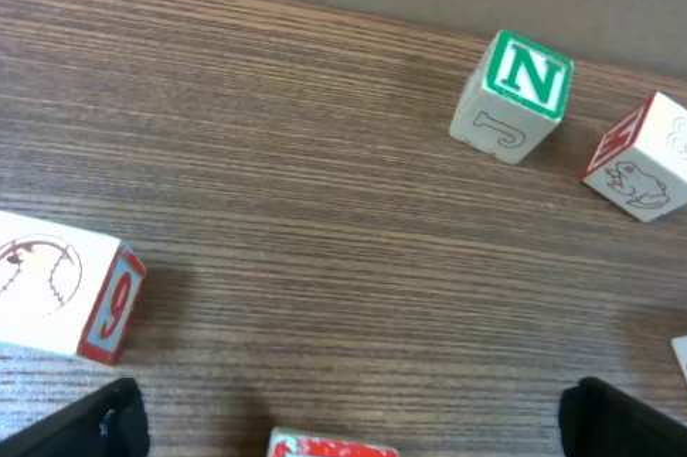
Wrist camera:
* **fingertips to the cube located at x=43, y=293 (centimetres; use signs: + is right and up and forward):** [-7.2, +1.5, +1.8]
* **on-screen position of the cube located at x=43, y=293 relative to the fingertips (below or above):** above
